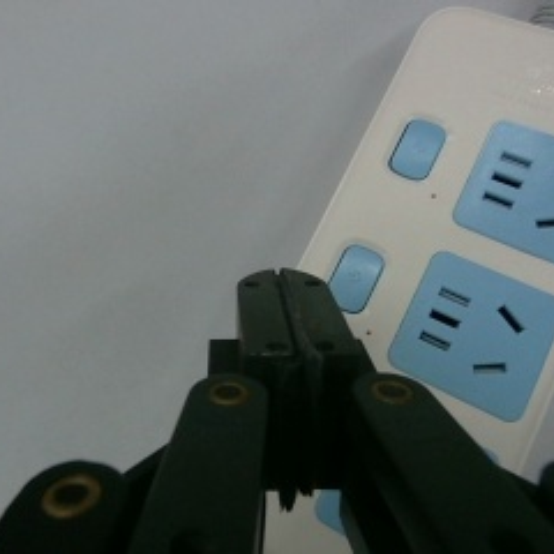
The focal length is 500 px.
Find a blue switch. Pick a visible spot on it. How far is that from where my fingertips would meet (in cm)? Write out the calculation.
Where the fingertips would meet: at (283, 305), depth ≈ 11.2 cm
Blue switch: at (354, 278), depth ≈ 13.7 cm
Forward = object depth − fingertip depth = 13.7 − 11.2 = 2.5 cm
Right of the fingertips ≈ 2.2 cm
Down from the fingertips ≈ -0.6 cm
Total distance = √(forward² + right² + down²) = √(2.5² + 2.2² + (-0.6)²) = 3.4 cm
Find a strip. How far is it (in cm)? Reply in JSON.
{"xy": [490, 220], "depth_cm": 13.4}
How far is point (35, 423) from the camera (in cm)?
17.5
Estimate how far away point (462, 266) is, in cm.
13.2
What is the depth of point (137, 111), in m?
0.200
